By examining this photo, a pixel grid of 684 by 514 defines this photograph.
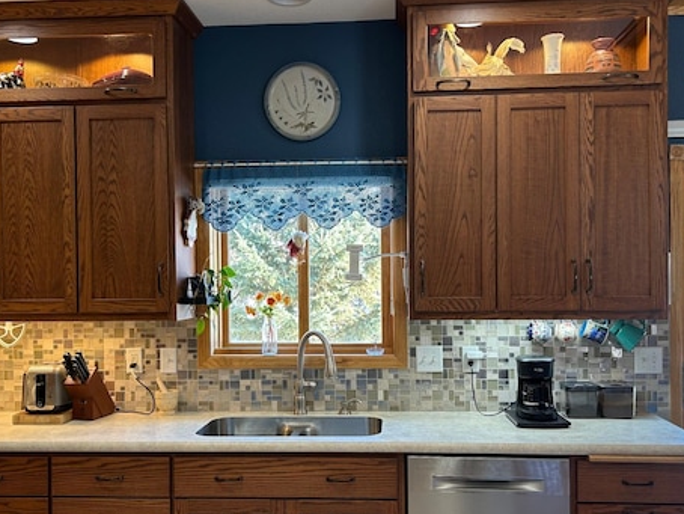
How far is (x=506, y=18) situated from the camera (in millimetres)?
2836

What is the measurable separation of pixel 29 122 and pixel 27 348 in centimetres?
103

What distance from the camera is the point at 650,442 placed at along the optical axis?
2.46 meters

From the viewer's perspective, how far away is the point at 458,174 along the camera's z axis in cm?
279

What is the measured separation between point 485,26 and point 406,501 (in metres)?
1.96

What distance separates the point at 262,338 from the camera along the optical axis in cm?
316

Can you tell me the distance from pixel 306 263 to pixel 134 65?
3.73ft

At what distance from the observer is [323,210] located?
10.1 ft

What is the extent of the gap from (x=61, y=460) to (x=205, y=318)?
85 centimetres

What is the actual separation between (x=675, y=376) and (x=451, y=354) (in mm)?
990

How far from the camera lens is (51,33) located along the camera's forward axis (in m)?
2.94

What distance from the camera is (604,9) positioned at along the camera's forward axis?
2795mm

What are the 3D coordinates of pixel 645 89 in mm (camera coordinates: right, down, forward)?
(1208, -664, 2761)

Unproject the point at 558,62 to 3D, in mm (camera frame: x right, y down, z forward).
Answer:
(895, -803, 2875)

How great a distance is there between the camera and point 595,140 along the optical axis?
276 centimetres

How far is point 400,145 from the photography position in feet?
10.3

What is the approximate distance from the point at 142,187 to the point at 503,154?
1.49 m

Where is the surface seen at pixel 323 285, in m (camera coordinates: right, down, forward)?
(-0.09, 0.13, 3.20)
